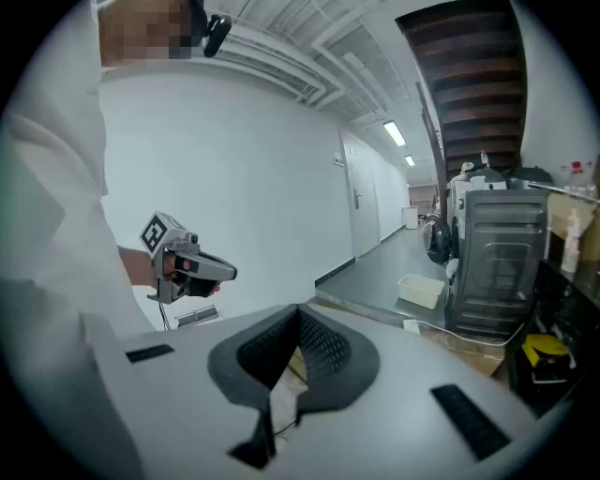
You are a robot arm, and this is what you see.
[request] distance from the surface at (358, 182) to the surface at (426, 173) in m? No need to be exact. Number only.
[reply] 4.2
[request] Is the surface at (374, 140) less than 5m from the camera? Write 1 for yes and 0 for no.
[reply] 1
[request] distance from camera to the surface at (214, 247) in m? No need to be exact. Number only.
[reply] 0.9
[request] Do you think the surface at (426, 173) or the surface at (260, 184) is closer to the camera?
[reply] surface at (260, 184)
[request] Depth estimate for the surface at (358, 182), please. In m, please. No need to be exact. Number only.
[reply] 2.2
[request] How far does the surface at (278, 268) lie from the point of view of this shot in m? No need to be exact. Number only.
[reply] 1.3
